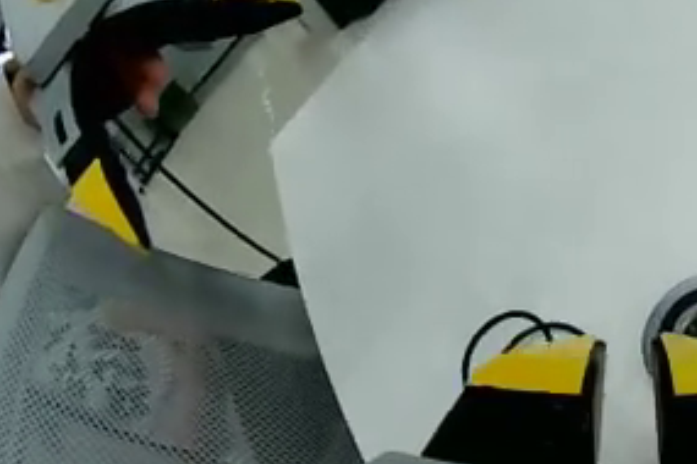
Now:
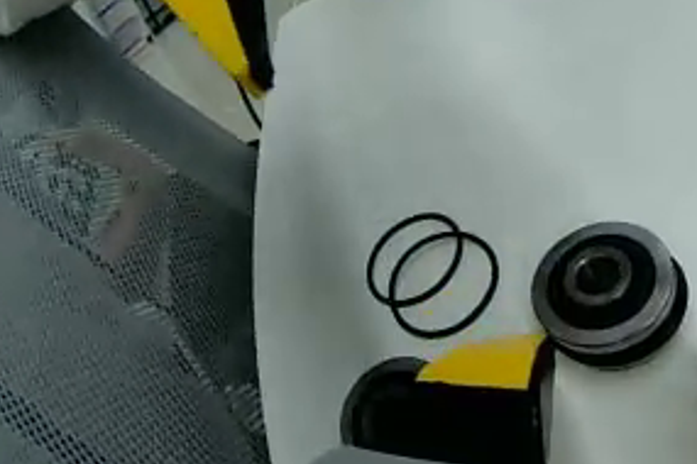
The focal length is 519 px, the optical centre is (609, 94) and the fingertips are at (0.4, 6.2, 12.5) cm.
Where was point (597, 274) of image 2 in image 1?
out of view
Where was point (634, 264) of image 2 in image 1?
out of view
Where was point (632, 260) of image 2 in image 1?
out of view
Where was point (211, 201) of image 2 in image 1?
[274, 358]
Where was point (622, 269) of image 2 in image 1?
out of view
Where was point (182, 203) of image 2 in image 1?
[240, 366]
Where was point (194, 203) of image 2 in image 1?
[255, 364]
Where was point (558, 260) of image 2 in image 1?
[660, 327]
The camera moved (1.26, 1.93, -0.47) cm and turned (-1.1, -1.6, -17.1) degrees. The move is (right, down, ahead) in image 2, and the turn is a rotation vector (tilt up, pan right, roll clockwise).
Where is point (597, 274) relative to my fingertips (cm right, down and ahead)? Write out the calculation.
Match in image 1: out of view, so can't triangulate
Estimated depth ~ 13.7 cm
Right of the camera ~ -0.3 cm
Down from the camera ~ 5.0 cm
Offset = (right, down, depth) - fingertips = (-0.3, 5.0, 13.7) - (0.4, 6.2, 12.5) = (-0.7, -1.2, 1.2) cm
Between the fingers? maybe
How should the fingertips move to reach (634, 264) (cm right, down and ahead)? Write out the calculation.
Match in image 1: out of view, so can't triangulate
Estimated depth ~ 13.6 cm
Right of the camera ~ 0.7 cm
Down from the camera ~ 4.7 cm
Offset = (right, down, depth) - fingertips = (0.7, 4.7, 13.6) - (0.4, 6.2, 12.5) = (0.3, -1.5, 1.1) cm
Between the fingers? maybe
